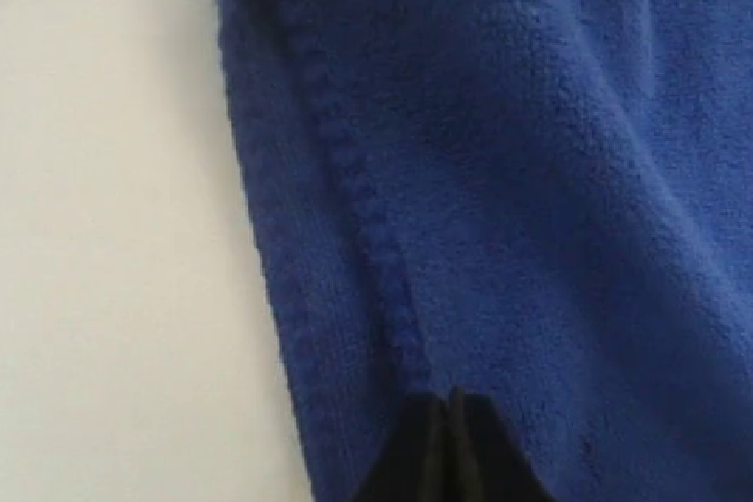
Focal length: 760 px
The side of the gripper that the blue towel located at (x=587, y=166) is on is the right.
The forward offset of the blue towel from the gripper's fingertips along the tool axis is 1.8 centimetres.
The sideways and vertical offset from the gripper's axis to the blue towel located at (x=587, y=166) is 2.3 centimetres to the right and 4.1 centimetres up.
